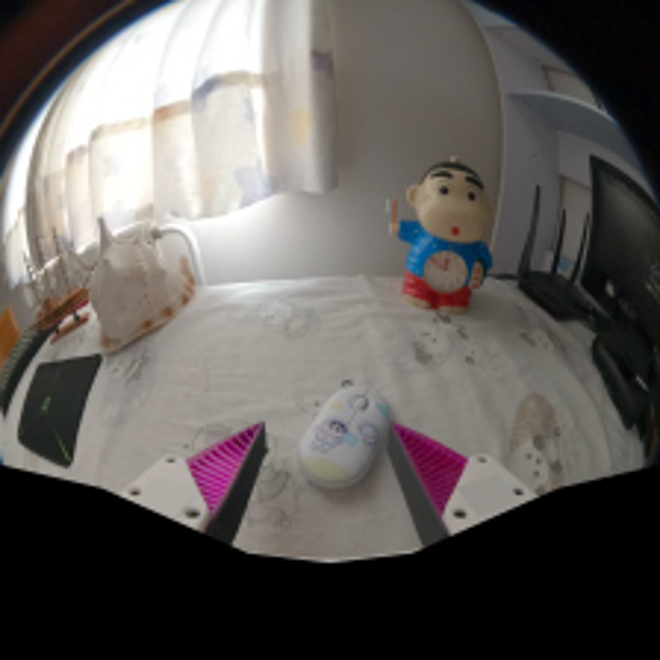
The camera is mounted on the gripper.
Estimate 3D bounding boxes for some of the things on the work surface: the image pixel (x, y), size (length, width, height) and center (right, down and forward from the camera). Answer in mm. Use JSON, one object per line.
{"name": "white computer mouse", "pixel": [346, 437], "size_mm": [99, 60, 24], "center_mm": [14, 89, 202]}

